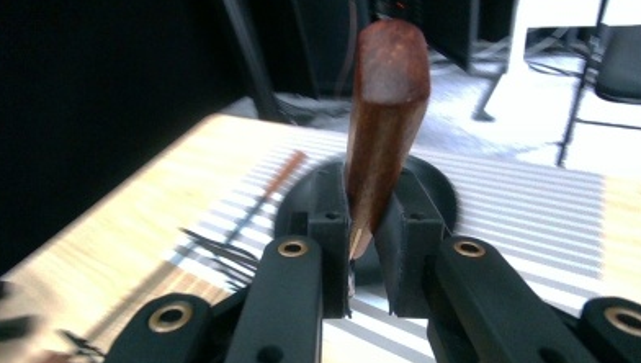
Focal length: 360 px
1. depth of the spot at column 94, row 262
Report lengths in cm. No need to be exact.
48 centimeters
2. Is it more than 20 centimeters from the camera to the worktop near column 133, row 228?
yes
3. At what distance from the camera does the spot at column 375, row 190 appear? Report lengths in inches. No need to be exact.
3 inches
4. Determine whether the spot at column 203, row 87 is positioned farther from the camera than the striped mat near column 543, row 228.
yes
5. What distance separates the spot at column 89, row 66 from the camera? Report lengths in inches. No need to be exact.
43 inches
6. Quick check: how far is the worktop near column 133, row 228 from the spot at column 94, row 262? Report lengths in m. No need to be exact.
0.06 meters
